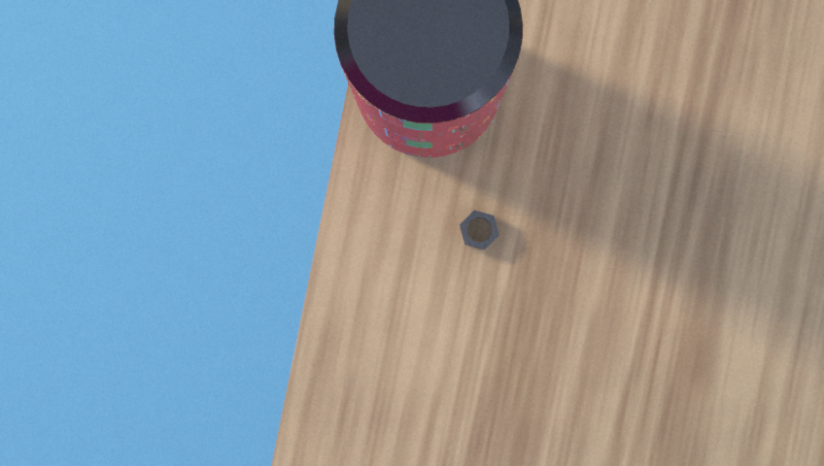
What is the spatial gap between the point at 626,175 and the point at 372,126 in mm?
100

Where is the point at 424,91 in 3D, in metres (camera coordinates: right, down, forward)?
(0.003, -0.039, 0.421)

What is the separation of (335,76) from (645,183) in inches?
29.13

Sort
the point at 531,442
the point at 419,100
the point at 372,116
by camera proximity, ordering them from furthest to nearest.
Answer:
the point at 531,442 → the point at 372,116 → the point at 419,100

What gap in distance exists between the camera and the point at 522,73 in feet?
1.821

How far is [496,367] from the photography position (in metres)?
0.552

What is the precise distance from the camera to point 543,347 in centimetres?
55.2

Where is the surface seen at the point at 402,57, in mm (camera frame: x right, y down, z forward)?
(-3, -49, 421)

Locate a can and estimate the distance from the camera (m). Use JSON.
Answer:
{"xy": [428, 67], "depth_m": 0.421}

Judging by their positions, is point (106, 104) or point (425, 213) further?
point (106, 104)

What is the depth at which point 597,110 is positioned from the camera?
55.4 cm

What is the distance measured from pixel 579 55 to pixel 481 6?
140 mm

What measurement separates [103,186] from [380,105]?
881mm

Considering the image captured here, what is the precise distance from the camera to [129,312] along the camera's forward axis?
1266mm

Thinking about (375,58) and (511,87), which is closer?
(375,58)

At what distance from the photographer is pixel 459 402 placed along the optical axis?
552 millimetres

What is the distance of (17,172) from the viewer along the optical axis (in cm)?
127.0

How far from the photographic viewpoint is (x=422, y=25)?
421mm
